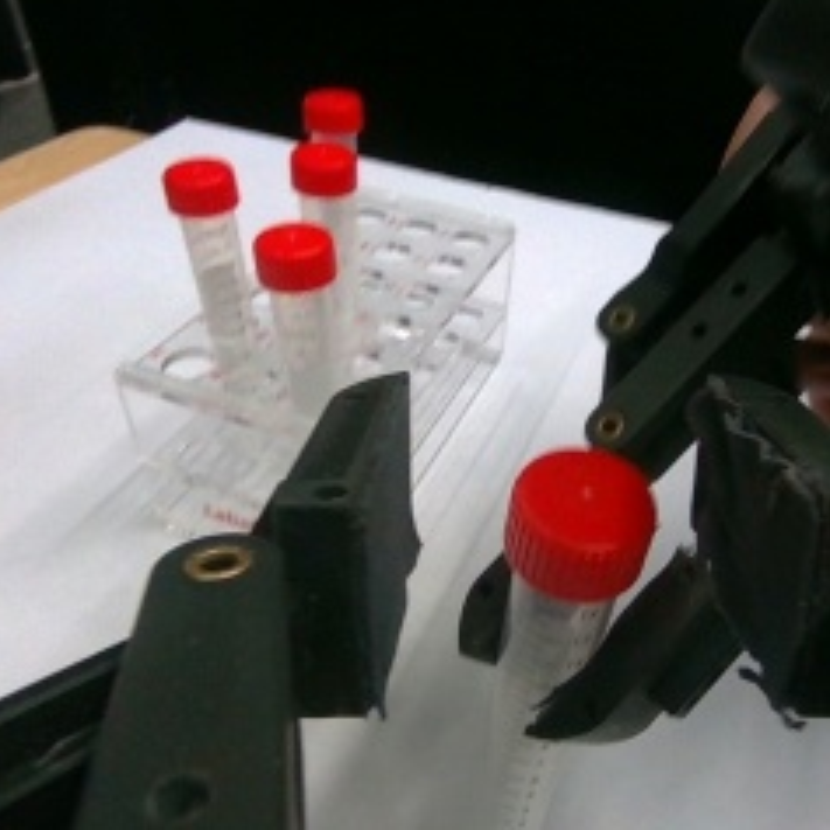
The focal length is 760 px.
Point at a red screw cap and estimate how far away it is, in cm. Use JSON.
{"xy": [201, 183], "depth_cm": 22.2}
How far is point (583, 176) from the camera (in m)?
0.908
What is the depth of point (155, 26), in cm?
120.5
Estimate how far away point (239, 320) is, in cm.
25.4
